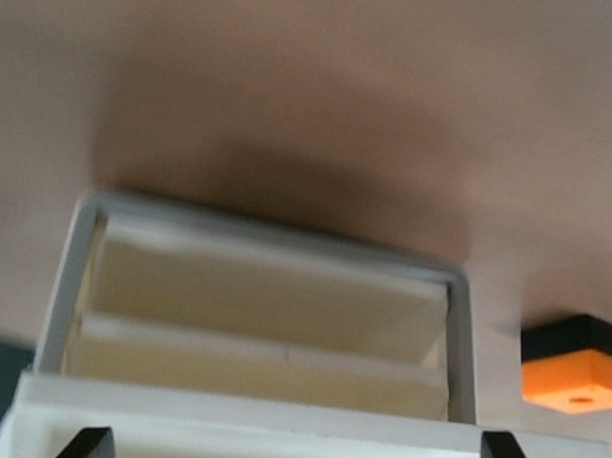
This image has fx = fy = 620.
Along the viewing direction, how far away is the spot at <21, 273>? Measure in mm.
Approximately 577 millimeters.

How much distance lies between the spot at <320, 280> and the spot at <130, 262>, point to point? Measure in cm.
Around 13.5 centimeters.

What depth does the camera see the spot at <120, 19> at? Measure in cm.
Approximately 28.0 centimeters.

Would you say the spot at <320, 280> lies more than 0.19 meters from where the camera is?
Yes.

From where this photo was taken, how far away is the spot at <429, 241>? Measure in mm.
The spot at <429, 241> sits about 436 millimeters away.

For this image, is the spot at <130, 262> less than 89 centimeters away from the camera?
Yes.

